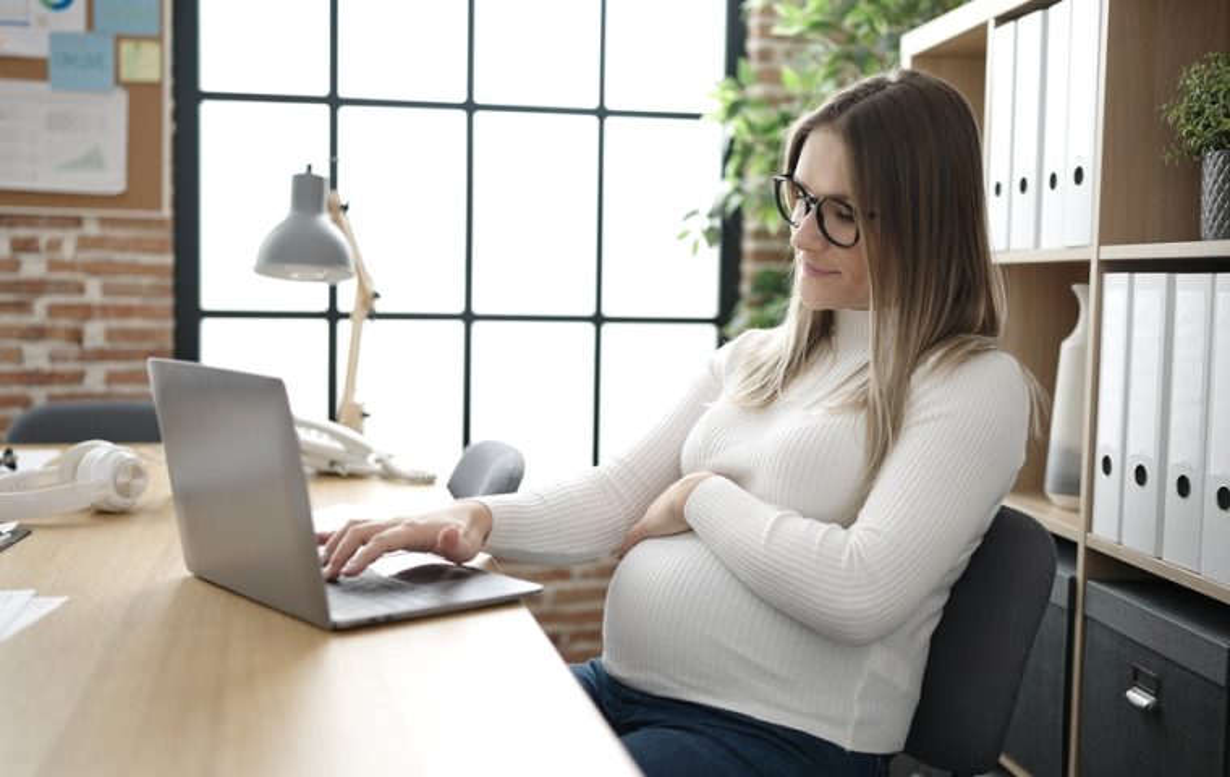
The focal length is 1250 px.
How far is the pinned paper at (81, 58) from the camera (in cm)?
325.6
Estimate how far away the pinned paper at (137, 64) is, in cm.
330.7
